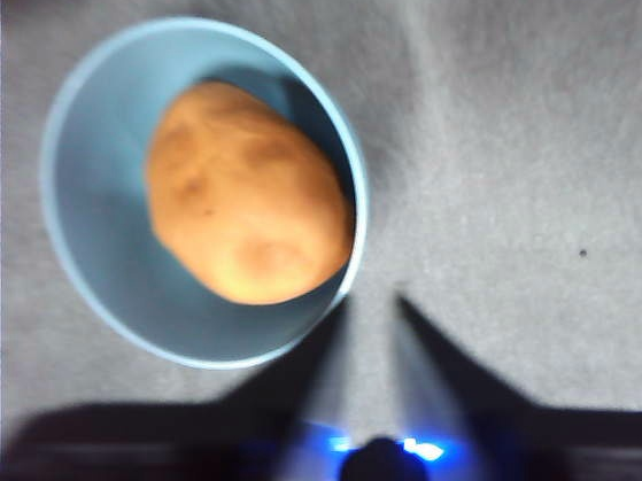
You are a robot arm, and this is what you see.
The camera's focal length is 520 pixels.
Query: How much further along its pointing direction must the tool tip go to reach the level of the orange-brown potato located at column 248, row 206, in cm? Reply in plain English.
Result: The approach depth from the fingertips to the orange-brown potato located at column 248, row 206 is about 3.4 centimeters.
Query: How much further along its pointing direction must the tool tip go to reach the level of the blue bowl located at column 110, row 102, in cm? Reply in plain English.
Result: The approach depth from the fingertips to the blue bowl located at column 110, row 102 is about 7.7 centimeters.
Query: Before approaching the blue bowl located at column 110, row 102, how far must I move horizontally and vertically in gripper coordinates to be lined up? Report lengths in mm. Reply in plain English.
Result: To line the gripper up with the blue bowl located at column 110, row 102 in its own frame, it should move 98 millimeters to the left and 38 millimeters up.
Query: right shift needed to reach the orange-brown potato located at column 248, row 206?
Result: nope
